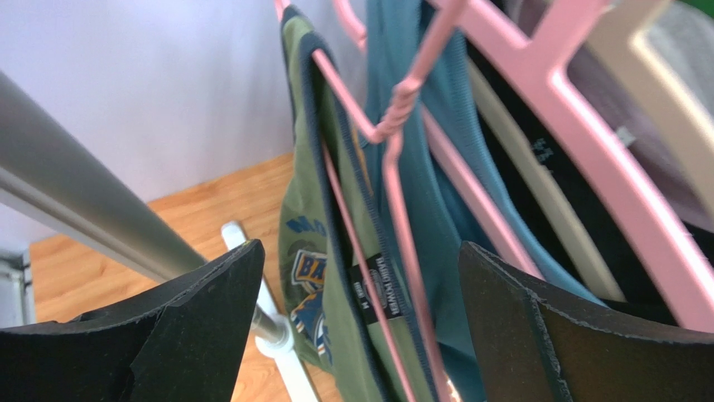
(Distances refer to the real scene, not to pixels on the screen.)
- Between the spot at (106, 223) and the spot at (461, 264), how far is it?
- roughly 4.7 inches
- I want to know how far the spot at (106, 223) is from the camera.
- roughly 3.7 inches
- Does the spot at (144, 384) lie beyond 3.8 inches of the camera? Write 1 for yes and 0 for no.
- 0
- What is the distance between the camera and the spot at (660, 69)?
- roughly 6.2 inches
